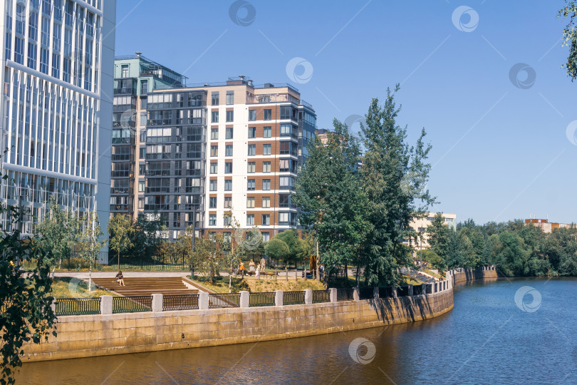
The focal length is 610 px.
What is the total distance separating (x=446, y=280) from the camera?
67.9 meters

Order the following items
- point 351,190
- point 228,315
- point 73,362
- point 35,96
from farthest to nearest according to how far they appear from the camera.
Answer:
point 35,96
point 351,190
point 228,315
point 73,362

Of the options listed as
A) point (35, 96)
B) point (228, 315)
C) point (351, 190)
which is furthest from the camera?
point (35, 96)

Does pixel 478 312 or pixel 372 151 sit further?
pixel 478 312

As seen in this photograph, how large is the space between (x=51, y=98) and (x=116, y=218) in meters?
17.7

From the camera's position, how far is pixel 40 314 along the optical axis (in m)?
12.3

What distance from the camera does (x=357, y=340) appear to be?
39719 millimetres

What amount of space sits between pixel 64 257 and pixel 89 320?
17300mm

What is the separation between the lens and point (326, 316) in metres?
42.2

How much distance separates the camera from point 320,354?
111ft

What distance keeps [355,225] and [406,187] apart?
7.14 meters

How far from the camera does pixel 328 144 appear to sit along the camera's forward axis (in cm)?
5328

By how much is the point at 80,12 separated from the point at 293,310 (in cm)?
3933

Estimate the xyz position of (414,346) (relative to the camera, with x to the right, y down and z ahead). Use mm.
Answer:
(7997, 9709, 38688)

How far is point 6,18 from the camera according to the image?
165 ft

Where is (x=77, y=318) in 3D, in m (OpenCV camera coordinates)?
(-10.36, 6.17, 30.00)

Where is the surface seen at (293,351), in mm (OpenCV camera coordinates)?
(302, 9003, 34594)

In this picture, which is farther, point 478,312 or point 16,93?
point 478,312

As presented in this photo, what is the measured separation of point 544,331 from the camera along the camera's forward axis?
48.7 m

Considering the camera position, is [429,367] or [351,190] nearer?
[429,367]

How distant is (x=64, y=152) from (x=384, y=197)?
30582mm

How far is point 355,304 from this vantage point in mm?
45219

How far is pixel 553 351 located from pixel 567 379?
30.1 ft
